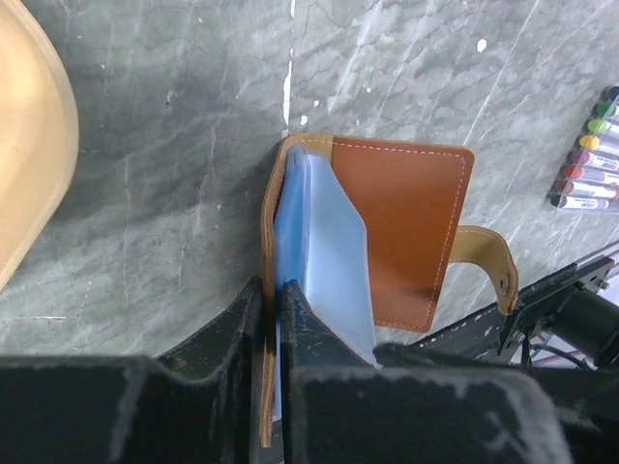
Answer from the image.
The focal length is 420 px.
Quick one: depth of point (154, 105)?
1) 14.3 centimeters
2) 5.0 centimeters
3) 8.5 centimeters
1)
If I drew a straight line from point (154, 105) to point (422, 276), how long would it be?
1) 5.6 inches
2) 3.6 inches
1)
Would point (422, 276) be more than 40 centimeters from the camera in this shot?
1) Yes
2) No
2)
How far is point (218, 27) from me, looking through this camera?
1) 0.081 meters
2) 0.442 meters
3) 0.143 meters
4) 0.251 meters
3)
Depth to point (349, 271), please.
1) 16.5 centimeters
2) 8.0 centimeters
1)
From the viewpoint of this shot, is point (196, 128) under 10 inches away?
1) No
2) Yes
2)
